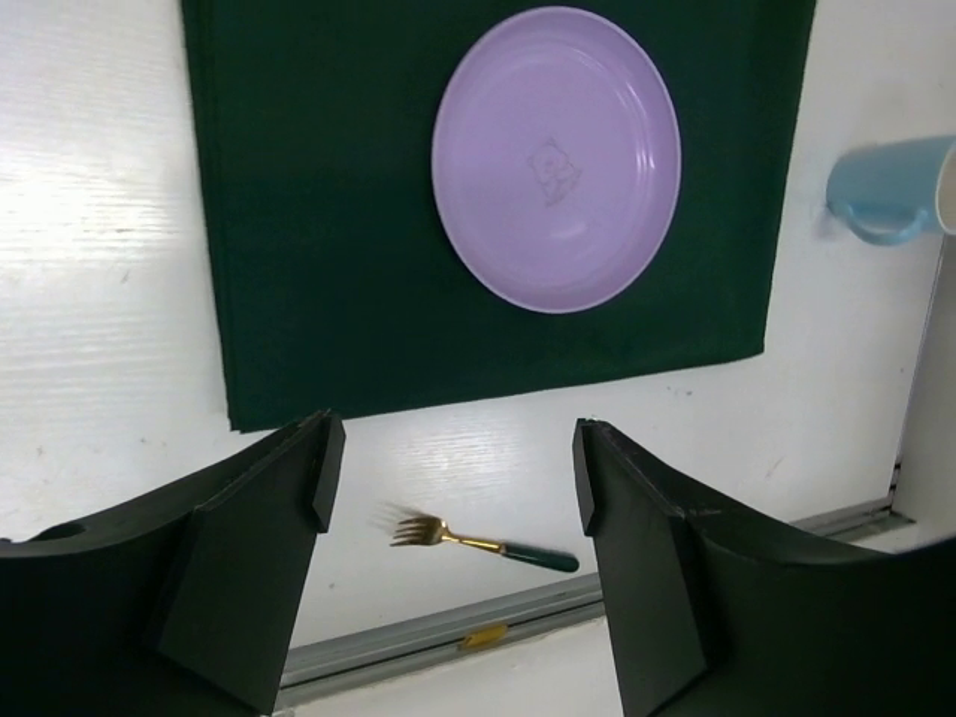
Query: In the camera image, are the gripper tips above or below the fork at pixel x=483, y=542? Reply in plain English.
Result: The gripper tips appear above the fork at pixel x=483, y=542 in the camera image.
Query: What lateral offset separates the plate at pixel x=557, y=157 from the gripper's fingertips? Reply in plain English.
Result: To line the gripper up with the plate at pixel x=557, y=157, it needs to move 6.0 cm right.
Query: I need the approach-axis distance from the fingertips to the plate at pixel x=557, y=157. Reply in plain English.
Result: Moving straight along its axis, the tool tip reaches the level of the plate at pixel x=557, y=157 after 29.8 cm.
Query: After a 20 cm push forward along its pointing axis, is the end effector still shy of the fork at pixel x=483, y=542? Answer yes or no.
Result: No.
